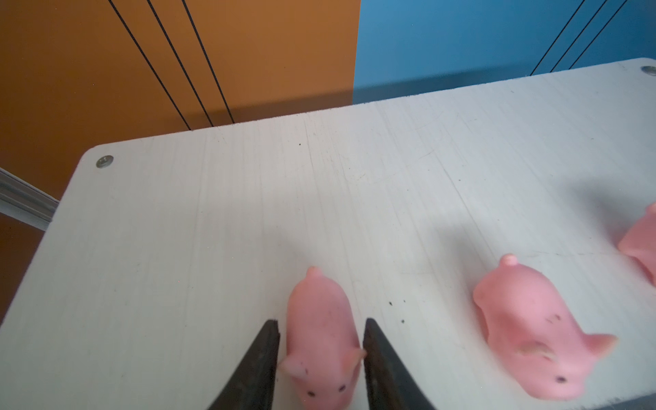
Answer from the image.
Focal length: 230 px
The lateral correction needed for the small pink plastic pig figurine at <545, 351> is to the right.
